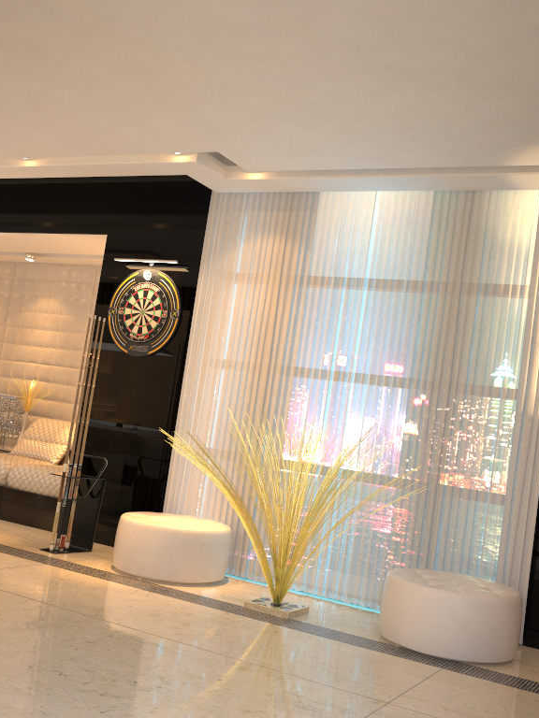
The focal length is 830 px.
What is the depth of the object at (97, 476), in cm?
573.5
